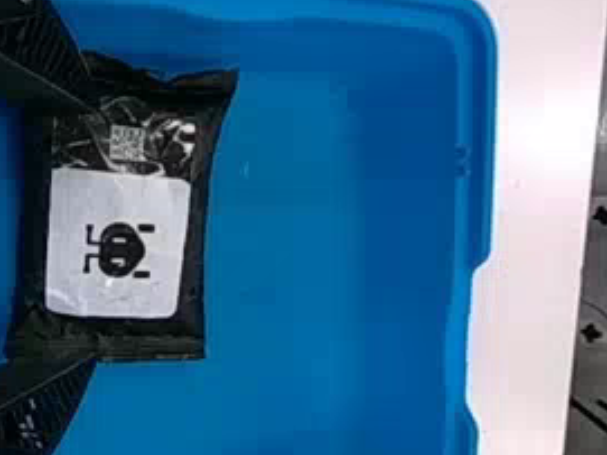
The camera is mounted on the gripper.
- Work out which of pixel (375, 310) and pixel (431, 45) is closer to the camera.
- Pixel (431, 45).
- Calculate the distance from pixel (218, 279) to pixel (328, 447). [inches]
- 5 in.
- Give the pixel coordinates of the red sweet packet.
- Red sweet packet not found.
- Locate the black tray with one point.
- Can't see any black tray.
